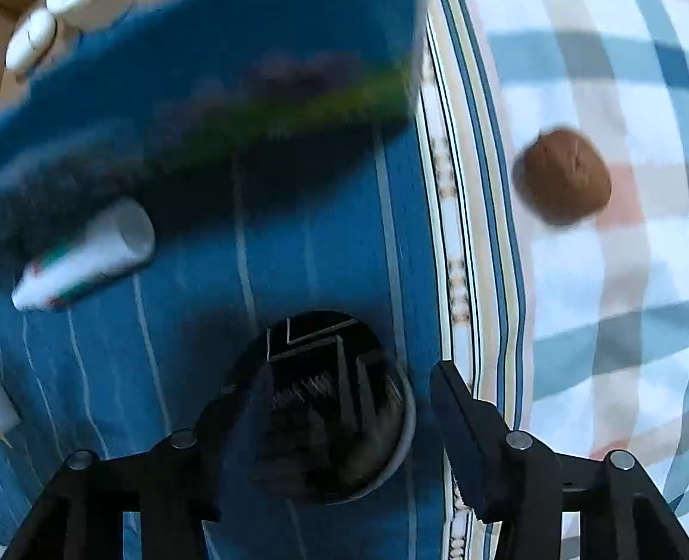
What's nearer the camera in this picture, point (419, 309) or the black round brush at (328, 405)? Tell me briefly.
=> The black round brush at (328, 405).
